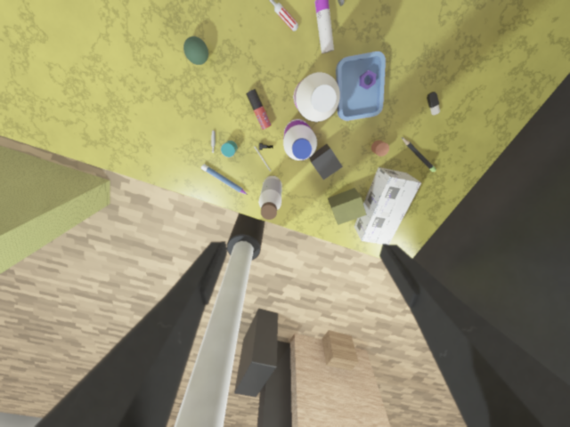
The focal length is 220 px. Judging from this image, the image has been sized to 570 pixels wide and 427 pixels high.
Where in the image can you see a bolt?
[264,146]

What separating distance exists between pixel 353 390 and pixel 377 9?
2.263m

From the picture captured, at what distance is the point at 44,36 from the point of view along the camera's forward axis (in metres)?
0.383

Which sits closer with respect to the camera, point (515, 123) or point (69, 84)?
point (69, 84)

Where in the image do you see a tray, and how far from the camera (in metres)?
(355, 94), 0.422 metres

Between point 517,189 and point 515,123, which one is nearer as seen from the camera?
point 515,123

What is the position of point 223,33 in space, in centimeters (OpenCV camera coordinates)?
(-10.5, -31.0, 38.1)

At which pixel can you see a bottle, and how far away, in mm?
(300, 144), 327 mm

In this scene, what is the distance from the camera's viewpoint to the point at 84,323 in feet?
6.351

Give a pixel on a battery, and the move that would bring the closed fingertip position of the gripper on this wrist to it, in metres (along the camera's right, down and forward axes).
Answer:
(258, 108), offset (-0.059, -0.215, 0.306)

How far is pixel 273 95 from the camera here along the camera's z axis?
426 mm

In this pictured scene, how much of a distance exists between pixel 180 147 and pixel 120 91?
0.453ft

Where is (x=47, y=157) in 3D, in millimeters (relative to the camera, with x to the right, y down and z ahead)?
(-1324, -315, 1236)

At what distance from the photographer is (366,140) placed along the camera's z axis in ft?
1.527

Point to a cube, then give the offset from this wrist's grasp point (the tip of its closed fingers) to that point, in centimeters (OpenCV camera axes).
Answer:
[325, 161], offset (7.1, -12.1, 32.8)

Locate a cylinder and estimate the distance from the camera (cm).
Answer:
[229, 149], 44.5 cm

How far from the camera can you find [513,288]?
45.2 centimetres

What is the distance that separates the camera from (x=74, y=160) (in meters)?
1.245

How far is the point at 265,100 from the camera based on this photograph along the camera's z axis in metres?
0.430

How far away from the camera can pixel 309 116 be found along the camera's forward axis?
32.3 centimetres

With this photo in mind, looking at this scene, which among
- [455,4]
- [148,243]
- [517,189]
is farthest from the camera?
[148,243]

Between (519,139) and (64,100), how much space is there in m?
0.997

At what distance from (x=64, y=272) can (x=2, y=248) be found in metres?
1.070
